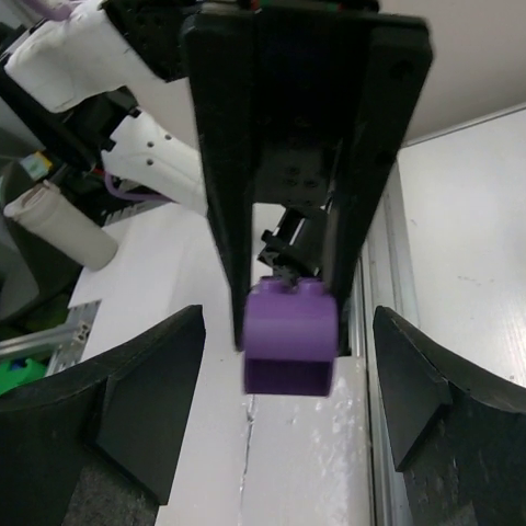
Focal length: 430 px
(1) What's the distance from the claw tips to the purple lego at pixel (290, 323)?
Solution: Around 3 millimetres.
